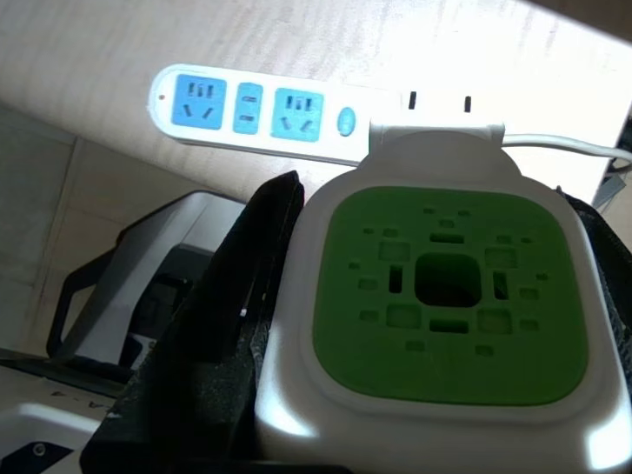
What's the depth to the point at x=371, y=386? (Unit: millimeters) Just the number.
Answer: 70
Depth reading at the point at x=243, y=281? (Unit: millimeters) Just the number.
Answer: 92
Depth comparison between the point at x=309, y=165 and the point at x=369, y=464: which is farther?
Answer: point at x=309, y=165
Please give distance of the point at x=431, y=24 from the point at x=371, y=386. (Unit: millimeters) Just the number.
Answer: 378
